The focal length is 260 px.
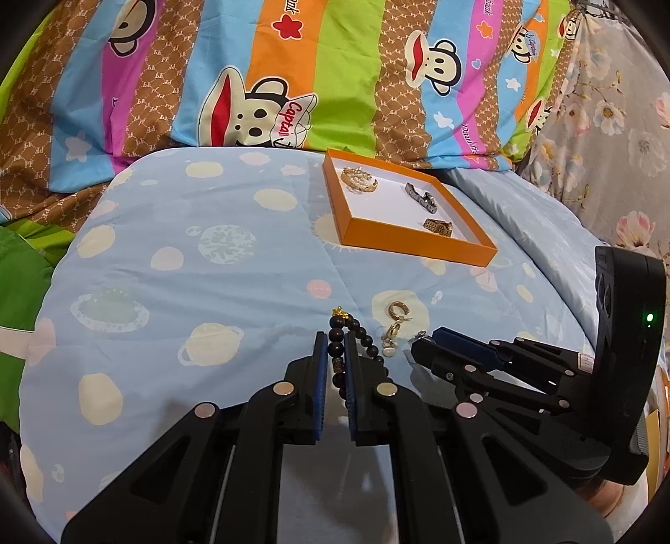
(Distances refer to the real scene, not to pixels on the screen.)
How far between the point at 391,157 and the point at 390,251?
0.350 m

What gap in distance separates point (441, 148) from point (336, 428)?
24.18 inches

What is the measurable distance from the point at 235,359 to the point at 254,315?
0.035m

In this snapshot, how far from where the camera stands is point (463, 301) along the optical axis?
0.239 meters

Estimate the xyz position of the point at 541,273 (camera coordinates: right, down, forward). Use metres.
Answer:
(0.378, 0.003, 0.360)

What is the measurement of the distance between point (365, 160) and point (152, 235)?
1.080 feet

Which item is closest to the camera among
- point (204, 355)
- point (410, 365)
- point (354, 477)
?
point (354, 477)

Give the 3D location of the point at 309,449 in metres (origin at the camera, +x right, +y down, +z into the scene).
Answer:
(-0.014, 0.097, 0.116)

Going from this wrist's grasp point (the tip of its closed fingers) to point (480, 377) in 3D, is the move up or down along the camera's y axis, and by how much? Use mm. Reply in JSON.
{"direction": "down", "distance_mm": 21}

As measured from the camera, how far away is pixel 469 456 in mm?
45

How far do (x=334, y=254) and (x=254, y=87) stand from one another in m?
0.351

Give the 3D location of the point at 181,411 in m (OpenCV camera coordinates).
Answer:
(-0.084, 0.077, 0.108)

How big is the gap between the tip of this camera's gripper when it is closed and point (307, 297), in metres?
0.067

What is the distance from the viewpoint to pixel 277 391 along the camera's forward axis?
75 mm

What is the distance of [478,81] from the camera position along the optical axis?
54.1 centimetres

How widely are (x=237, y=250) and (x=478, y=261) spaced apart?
278 mm

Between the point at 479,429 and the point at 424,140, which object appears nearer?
the point at 479,429

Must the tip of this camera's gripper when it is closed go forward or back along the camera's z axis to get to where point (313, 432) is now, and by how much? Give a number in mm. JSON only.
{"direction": "back", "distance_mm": 66}

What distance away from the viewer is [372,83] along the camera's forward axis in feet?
1.444

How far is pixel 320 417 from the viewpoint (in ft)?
0.228

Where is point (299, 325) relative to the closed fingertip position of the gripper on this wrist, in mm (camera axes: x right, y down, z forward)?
(-24, 2, 42)

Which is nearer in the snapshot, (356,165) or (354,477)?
(354,477)

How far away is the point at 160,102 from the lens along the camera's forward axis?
0.303 metres

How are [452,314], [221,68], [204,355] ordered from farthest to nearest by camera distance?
[221,68]
[452,314]
[204,355]

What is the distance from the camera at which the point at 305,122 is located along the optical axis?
43.9 centimetres

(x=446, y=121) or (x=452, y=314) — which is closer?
(x=452, y=314)

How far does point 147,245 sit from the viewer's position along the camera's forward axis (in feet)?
0.586
